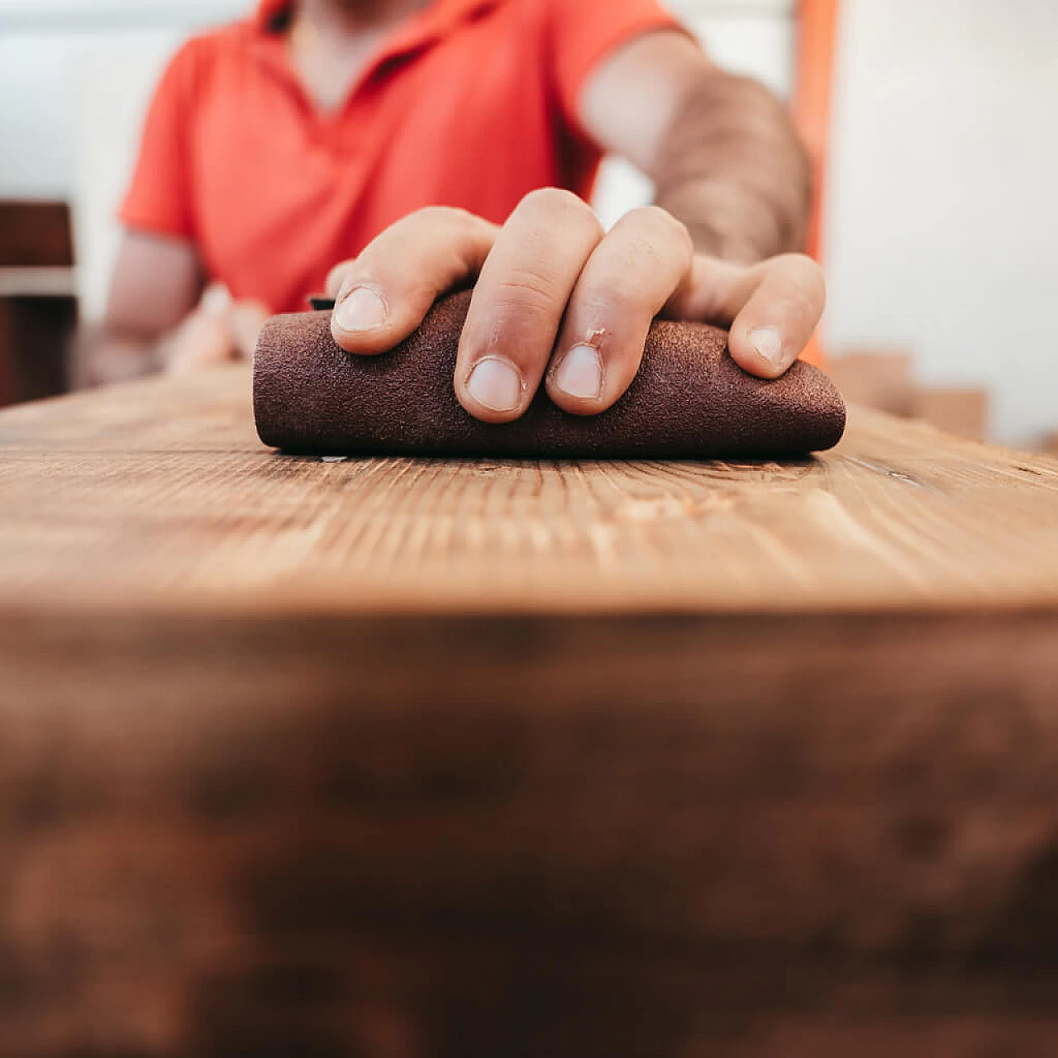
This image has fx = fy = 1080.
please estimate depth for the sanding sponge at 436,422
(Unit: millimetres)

225 mm

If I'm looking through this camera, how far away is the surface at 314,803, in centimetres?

14.3 cm

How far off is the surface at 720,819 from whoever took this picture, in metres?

0.145 m

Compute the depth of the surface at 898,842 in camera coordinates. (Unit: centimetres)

14.6 cm

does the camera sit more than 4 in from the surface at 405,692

yes

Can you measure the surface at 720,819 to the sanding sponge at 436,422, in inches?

4.3 in

